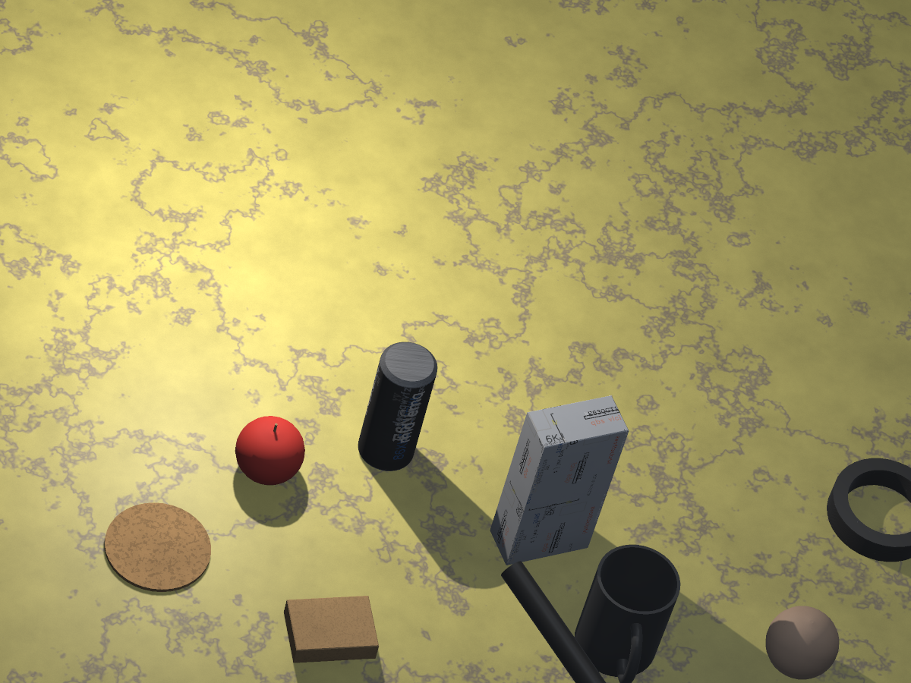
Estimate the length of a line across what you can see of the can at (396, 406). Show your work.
True size ≈ 5.1 cm
Edge pixels: (370, 399), (424, 414)
Apparent size = sqrt((424 - 370)^2 + (414 - 399)^2) = 56 px
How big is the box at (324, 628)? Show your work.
True size ≈ 7.8 cm
Edge pixels: (288, 631), (374, 626)
Apparent size = sqrt((374 - 288)^2 + (631 - 626)^2) = 86 px
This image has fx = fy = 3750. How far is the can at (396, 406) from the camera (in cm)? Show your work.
Distance = focal length * true size / apparent size = 3750 * 5.1 / 56 = 341.5 cm
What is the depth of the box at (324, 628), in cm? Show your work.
Distance = focal length * true size / apparent size = 3750 * 7.8 / 86 = 340.1 cm
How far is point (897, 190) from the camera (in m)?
3.837
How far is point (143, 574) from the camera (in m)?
3.359
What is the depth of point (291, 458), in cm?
341.8
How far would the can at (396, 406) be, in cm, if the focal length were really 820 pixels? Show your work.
Distance = focal length * true size / apparent size = 820 * 5.1 / 56 = 74.7 cm
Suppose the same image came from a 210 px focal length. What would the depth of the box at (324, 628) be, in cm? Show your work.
Distance = focal length * true size / apparent size = 210 * 7.8 / 86 = 19.0 cm
